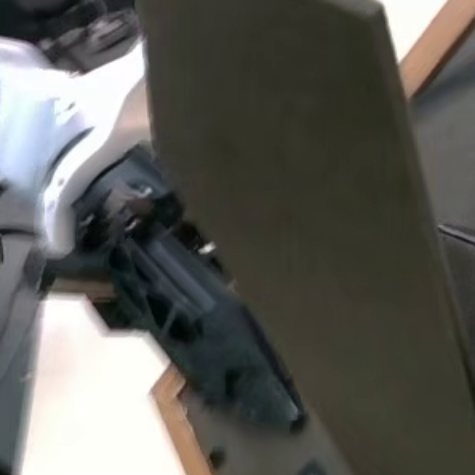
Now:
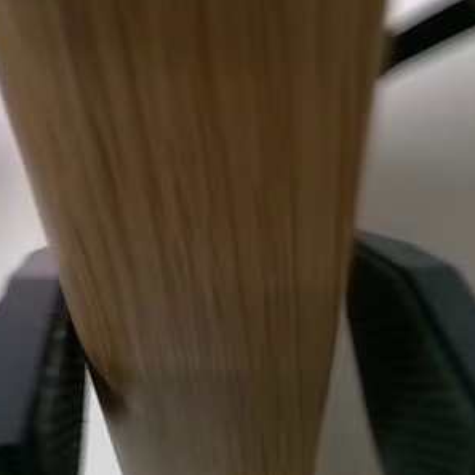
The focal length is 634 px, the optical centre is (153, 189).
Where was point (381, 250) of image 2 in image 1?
on the gripper
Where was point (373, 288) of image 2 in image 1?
on the gripper
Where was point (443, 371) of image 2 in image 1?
on the gripper
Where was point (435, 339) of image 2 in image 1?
on the gripper
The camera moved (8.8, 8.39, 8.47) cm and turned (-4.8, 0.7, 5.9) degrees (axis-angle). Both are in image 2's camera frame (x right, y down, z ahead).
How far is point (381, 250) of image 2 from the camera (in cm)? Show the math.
In image 1: it moves with the camera, so can't triangulate
Estimated depth ≈ 8.1 cm
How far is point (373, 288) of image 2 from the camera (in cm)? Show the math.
In image 1: it moves with the camera, so can't triangulate
Estimated depth ≈ 8.0 cm
